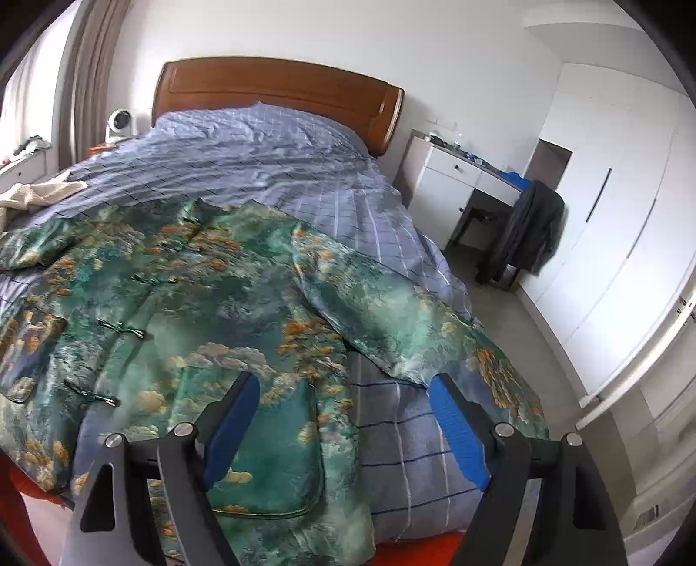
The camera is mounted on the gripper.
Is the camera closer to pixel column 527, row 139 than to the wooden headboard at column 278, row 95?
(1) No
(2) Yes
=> 1
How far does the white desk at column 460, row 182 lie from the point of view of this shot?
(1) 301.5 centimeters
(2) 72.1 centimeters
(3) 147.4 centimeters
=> 3
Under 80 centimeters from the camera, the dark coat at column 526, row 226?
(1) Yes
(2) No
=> 2
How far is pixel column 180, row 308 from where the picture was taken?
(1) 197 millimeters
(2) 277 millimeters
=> 2
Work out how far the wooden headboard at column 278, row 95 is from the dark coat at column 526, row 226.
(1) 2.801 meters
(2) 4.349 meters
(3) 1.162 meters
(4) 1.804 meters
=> 4
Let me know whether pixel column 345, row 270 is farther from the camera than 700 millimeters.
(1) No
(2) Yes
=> 1
